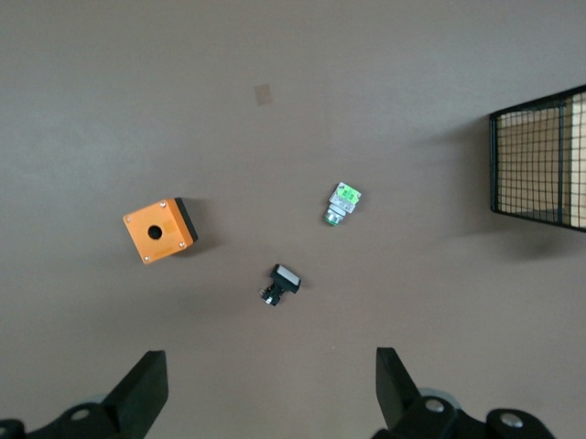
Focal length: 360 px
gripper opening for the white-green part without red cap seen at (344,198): 1.6 inches
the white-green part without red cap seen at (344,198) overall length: 2.5 inches
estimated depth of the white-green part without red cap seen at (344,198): 21.3 inches
